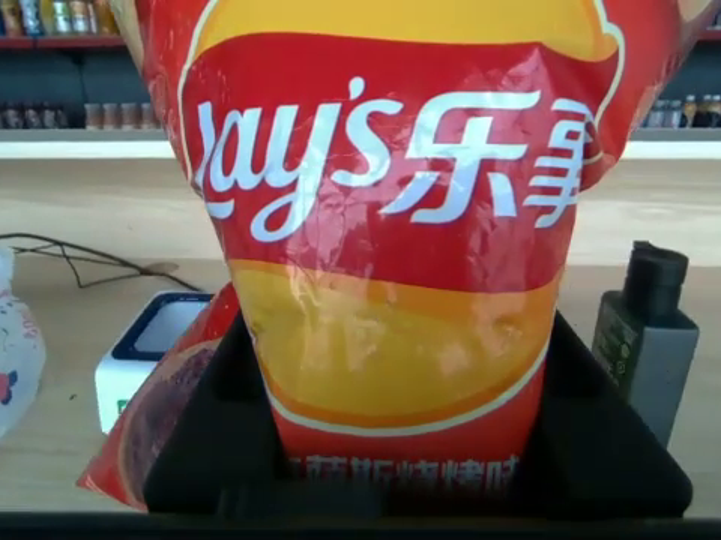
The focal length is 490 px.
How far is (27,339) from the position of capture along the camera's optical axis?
395mm

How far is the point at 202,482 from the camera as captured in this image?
0.065m

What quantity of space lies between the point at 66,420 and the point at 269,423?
38.0 cm

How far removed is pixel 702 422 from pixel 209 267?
566mm

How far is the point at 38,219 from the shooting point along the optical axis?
27.06 inches

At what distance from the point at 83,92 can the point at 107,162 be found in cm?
161.6

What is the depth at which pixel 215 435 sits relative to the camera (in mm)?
72

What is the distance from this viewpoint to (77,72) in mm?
1917

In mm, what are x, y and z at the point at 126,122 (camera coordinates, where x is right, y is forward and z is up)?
(-908, 1898, 577)

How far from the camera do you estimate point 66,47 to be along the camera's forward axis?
1.868 metres

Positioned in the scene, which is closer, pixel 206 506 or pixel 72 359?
pixel 206 506

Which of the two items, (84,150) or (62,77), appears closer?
(84,150)

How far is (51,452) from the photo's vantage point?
34.4 centimetres

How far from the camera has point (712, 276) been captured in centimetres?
62.3

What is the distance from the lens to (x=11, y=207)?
68.2 centimetres

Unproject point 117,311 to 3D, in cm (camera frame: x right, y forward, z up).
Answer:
(-27.2, 54.8, -4.6)

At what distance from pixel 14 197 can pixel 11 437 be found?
0.449 m

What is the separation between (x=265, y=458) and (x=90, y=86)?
7.496 ft

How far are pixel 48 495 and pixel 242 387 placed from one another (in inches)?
12.39

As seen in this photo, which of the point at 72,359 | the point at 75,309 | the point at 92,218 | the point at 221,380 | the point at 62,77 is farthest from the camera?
the point at 62,77

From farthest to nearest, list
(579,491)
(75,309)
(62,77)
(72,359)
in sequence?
(62,77), (75,309), (72,359), (579,491)

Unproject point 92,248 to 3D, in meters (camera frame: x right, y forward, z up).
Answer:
(-0.383, 0.698, 0.031)

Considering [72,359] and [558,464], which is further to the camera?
[72,359]
